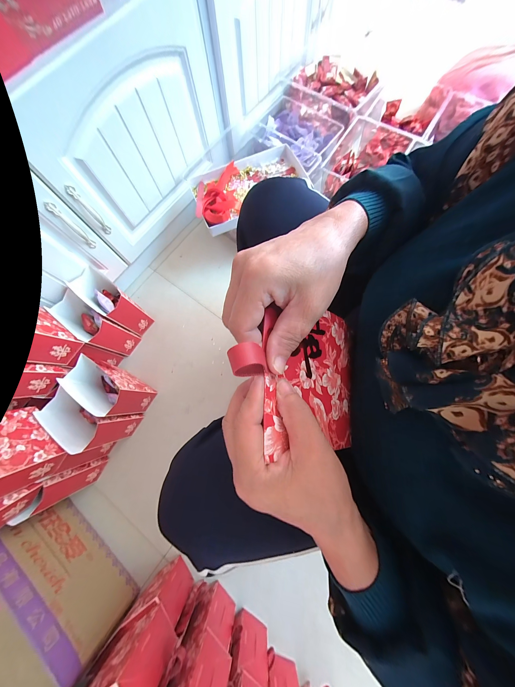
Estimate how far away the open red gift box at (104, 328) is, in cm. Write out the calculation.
Endpoints: (56, 303), (131, 354)
True span ≈ 25.8 cm
Span in the image = √((131 - 56)² + (354 - 303)²) = 91 px
Focal length ≈ 230 px
Depth = focal length × true span / span in the image = 230 × 25.8 / 91 = 65.2 cm
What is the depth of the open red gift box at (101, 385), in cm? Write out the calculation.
Endpoints: (74, 365), (144, 412)
True span ≈ 22.1 cm
Span in the image = √((144 - 74)² + (412 - 365)²) = 84 px
Depth = focal length × true span / span in the image = 230 × 22.1 / 84 = 60.5 cm
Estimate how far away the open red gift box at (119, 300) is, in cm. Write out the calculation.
Endpoints: (79, 276), (144, 334)
True span ≈ 25.7 cm
Span in the image = √((144 - 79)² + (334 - 276)²) = 87 px
Depth = focal length × true span / span in the image = 230 × 25.7 / 87 = 67.9 cm
